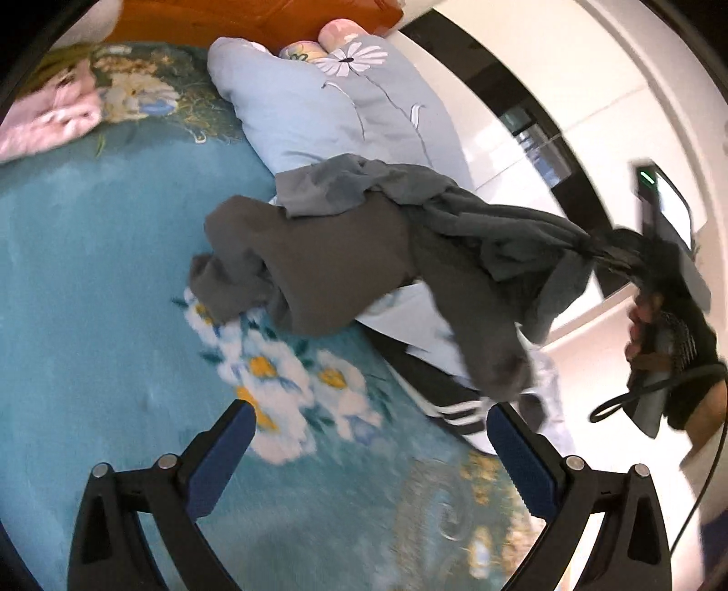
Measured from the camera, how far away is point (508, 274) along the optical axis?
0.339 meters

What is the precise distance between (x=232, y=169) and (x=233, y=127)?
0.137 m

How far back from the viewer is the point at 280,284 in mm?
223

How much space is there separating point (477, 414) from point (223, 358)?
1.016ft

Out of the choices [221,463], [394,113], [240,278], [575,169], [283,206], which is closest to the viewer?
[221,463]

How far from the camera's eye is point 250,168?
0.329 m

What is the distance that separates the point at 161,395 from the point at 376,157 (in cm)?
46.7

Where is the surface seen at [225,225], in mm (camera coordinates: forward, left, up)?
(210, 123, 79)

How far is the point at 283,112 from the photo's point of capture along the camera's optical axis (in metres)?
0.344

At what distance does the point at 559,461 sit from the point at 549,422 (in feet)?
2.427

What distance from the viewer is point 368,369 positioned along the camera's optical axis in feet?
1.003

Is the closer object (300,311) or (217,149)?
(300,311)

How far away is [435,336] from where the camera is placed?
0.337 metres

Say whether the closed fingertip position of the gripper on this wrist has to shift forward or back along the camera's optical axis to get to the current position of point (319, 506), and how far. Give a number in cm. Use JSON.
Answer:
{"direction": "forward", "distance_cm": 5.0}

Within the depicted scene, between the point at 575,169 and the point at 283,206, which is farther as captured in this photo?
the point at 575,169

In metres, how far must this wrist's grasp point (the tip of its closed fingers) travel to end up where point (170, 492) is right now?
0.097

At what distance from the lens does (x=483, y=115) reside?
1141mm

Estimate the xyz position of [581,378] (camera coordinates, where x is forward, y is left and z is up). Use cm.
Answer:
(228.7, -226.1, -64.8)

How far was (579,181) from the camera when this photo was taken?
1.118 meters

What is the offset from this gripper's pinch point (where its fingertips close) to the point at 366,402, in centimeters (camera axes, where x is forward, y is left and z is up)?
(14.8, 0.2, -5.2)

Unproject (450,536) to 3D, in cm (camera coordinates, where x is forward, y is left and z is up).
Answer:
(24.7, -9.8, -26.1)

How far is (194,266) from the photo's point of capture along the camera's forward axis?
0.209m

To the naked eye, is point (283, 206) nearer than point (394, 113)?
Yes

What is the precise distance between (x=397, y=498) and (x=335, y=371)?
0.146 metres

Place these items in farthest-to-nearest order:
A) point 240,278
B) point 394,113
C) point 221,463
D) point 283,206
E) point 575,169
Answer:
point 575,169 → point 394,113 → point 283,206 → point 240,278 → point 221,463

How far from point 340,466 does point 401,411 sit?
0.369ft

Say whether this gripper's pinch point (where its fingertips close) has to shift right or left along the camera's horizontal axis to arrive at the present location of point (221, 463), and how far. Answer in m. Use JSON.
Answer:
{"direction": "left", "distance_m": 0.048}
